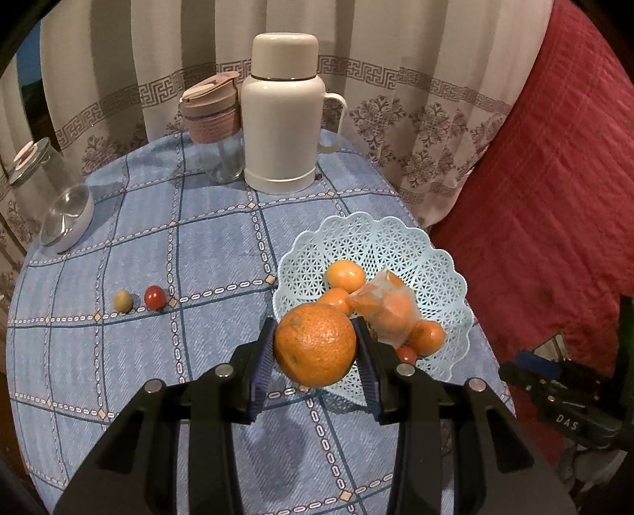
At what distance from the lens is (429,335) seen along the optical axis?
0.220m

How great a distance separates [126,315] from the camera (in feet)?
0.777

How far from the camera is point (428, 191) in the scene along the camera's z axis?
0.850 metres

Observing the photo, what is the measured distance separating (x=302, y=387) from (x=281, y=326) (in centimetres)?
15.4

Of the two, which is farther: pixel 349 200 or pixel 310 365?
pixel 349 200

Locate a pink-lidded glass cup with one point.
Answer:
[216,131]

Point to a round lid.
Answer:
(67, 218)

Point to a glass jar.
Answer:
(36, 166)

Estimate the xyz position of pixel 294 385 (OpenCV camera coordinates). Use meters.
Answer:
(-0.020, 0.126, 0.224)

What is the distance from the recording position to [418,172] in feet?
2.300

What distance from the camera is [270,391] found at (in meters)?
0.217

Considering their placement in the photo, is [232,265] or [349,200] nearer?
[232,265]

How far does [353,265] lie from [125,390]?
309 mm

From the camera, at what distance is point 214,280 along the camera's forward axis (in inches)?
10.95

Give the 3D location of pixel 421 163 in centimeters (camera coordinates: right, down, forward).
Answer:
(33.4, -30.6, 67.0)

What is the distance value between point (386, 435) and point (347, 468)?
5.3 centimetres

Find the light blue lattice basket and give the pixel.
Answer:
[380, 246]

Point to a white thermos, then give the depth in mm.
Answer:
[281,111], 267 mm

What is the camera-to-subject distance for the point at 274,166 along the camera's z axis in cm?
33.9

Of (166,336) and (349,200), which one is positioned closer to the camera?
(166,336)

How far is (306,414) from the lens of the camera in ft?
0.679

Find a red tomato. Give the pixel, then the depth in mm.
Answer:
(155,297), 237 mm

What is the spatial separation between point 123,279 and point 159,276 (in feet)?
0.208
